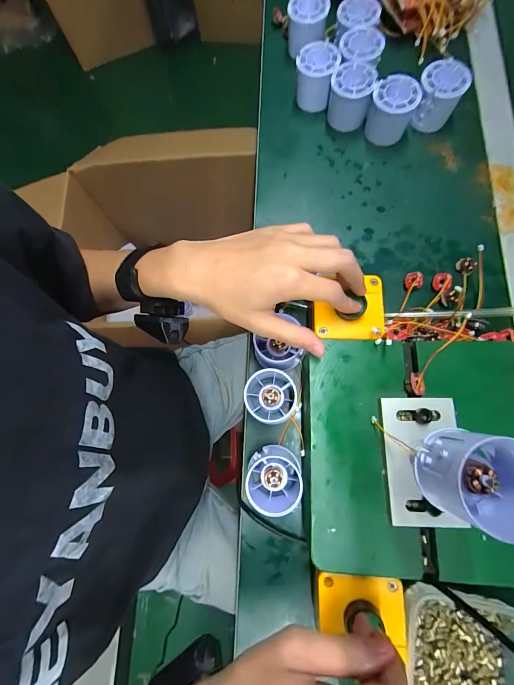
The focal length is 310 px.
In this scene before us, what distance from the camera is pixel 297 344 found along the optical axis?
0.276m

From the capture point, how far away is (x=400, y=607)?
0.834ft

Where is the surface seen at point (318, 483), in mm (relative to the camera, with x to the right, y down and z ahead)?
(53, 120, 270)

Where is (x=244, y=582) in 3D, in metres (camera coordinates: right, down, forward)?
(-0.013, 0.237, 0.315)

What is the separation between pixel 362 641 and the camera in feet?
0.692

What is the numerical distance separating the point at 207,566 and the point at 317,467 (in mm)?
359

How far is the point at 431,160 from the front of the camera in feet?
1.347

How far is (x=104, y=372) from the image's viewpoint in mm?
261

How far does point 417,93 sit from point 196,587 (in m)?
0.761

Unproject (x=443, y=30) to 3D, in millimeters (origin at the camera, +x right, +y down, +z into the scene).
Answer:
(256, -429, 420)

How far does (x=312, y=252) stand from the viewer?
25.2cm

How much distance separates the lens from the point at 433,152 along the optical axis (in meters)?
0.414

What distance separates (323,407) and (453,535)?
14.5cm

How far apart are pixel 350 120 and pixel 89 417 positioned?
478 millimetres

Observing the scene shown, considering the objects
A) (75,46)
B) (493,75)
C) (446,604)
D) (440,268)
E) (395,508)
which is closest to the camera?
(395,508)

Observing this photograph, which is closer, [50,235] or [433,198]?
[50,235]

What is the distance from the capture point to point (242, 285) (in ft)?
0.824

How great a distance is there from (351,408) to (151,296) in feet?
0.715

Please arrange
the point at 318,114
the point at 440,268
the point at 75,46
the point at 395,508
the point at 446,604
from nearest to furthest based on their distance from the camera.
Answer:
the point at 395,508, the point at 446,604, the point at 440,268, the point at 318,114, the point at 75,46

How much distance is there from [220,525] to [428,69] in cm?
71.5

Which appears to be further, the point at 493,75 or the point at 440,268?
the point at 493,75

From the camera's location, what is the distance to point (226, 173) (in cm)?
82.9

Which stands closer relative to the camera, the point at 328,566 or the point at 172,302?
the point at 328,566
